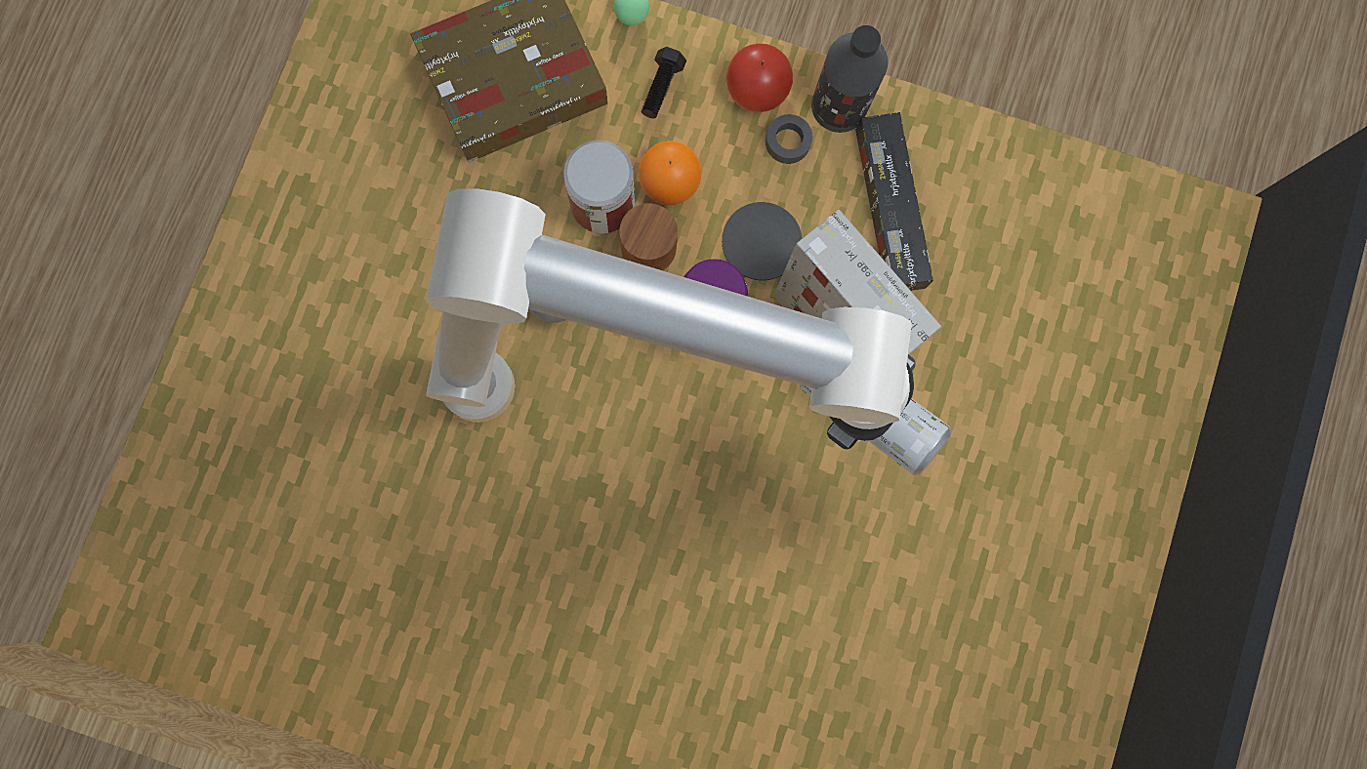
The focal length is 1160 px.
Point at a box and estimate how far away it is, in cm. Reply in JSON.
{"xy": [893, 198], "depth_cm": 131.5}
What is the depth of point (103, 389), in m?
1.968
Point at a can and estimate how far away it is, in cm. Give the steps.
Location: (600, 185)
Opposite edges: (567, 188), (633, 185)
Apparent size = sqrt((633 - 567)^2 + (188 - 185)^2) = 66 px
Physical size ≈ 7.1 cm
Distance from the camera = focal length * physical size / apparent size = 1160 * 7.1 / 66 = 124.8 cm
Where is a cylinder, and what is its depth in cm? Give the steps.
Location: (648, 236)
Opposite edges: (620, 236), (677, 236)
Apparent size = 677 - 620 = 57 px
Physical size ≈ 6.2 cm
Distance from the camera = focal length * physical size / apparent size = 1160 * 6.2 / 57 = 126.2 cm
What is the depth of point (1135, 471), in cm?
131.2
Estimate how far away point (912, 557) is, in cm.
129.0
